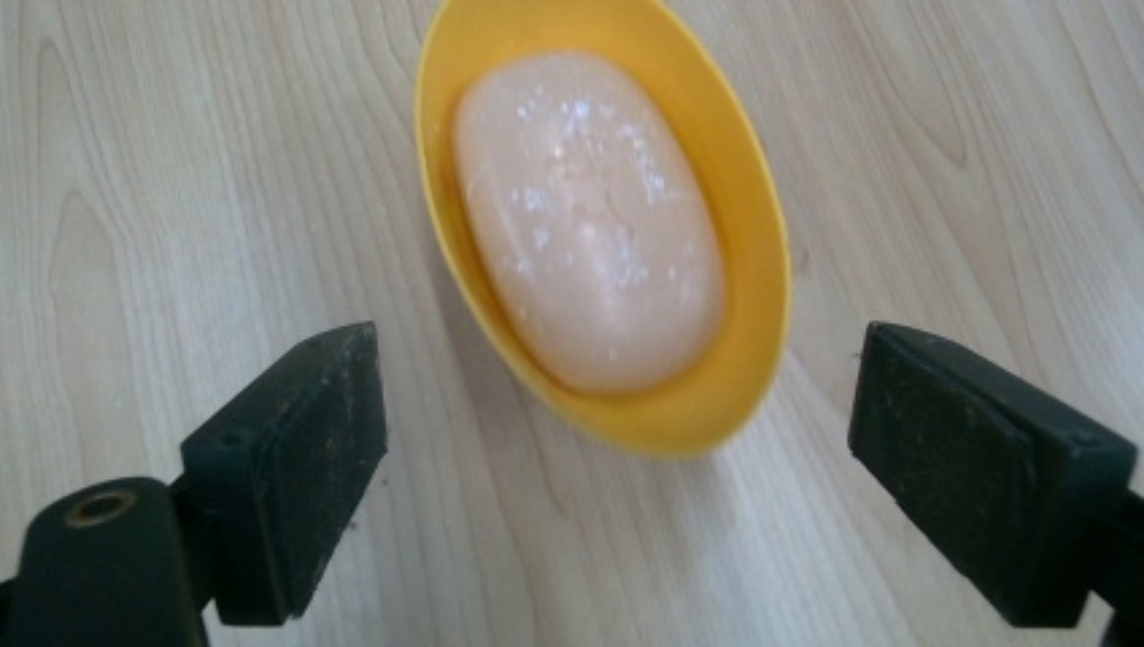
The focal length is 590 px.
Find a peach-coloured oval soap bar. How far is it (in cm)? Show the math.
Location: (594, 235)
Opposite edges: (517, 60), (660, 380)
Span in pixels = √((660 - 517)² + (380 - 60)²) = 350 px
True span ≈ 8.7 cm
Distance = focal length × true span / span in pixels = 590 × 8.7 / 350 = 14.7 cm
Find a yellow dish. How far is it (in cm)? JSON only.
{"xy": [665, 421], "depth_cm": 13.6}
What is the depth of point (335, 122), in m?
0.199
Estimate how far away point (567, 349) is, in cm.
13.4
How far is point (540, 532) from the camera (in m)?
0.173
